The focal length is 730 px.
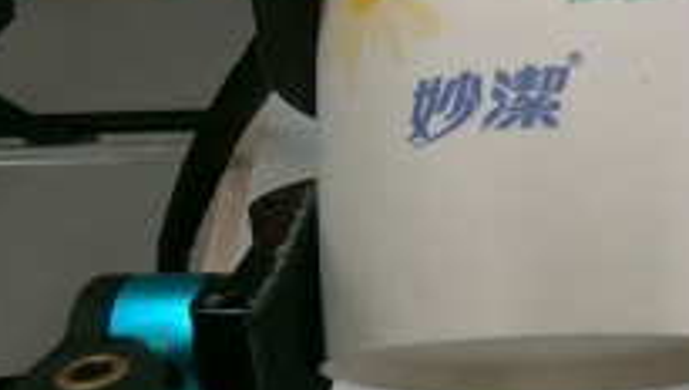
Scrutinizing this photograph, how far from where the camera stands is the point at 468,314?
0.07 meters

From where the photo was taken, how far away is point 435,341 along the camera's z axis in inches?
2.96

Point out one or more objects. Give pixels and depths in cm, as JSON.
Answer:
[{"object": "printed wall", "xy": [525, 122], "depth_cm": 7.5}]

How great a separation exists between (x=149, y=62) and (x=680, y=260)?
1557 mm

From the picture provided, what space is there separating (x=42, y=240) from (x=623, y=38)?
1165mm

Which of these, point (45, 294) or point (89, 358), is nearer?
point (89, 358)

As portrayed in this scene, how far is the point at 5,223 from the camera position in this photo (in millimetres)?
1192

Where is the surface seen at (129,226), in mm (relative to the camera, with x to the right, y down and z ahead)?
(-304, 50, 1134)

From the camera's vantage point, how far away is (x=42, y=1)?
1.87 meters

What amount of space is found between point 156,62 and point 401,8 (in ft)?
5.01

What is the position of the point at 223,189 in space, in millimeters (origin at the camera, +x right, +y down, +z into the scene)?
(-51, -1, 340)

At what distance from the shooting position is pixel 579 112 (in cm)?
7.4

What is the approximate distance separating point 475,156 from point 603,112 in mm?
14

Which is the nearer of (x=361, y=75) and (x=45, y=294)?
(x=361, y=75)

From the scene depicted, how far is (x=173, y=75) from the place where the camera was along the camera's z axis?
4.885ft

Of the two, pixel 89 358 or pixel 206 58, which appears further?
pixel 206 58

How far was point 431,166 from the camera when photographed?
0.258 ft

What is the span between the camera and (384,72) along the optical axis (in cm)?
8.5
